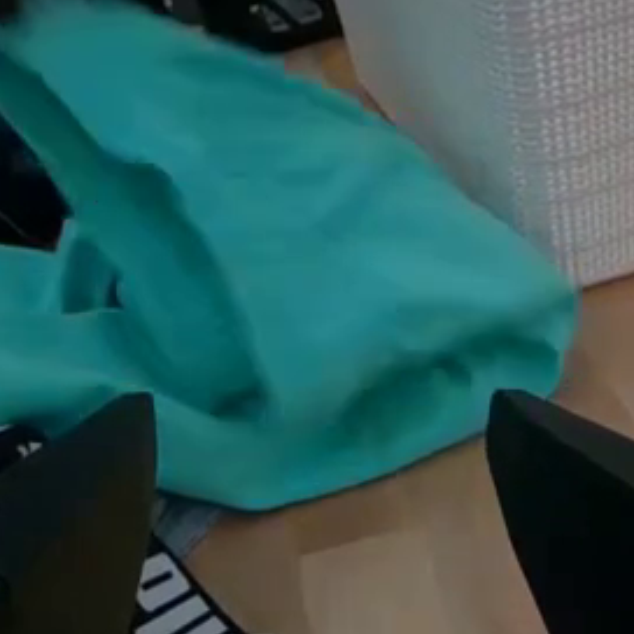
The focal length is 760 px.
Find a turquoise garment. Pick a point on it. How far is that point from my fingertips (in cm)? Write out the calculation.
Where the fingertips would meet: pixel (322, 416), depth ≈ 10.9 cm
Turquoise garment: pixel (280, 283), depth ≈ 27.4 cm
Forward = object depth - fingertip depth = 27.4 - 10.9 = 16.5 cm
Right of the fingertips ≈ 0.1 cm
Down from the fingertips ≈ -2.0 cm
Total distance = √(forward² + right² + down²) = √(16.5² + 0.1² + (-2.0)²) = 16.6 cm
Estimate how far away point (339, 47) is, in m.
0.698
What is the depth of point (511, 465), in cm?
9.9
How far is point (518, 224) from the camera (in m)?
0.324
